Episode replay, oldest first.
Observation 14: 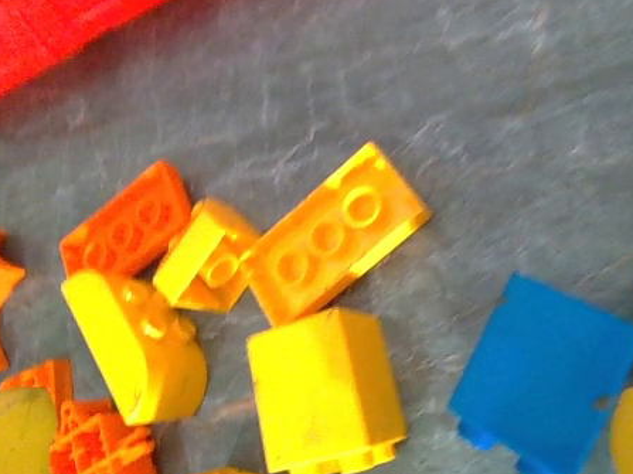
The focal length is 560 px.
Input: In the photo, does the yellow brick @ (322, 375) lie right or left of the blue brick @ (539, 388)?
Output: left
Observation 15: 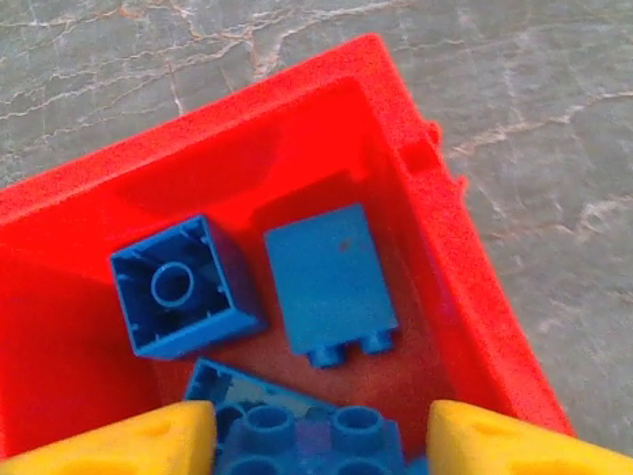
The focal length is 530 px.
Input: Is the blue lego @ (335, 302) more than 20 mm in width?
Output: yes
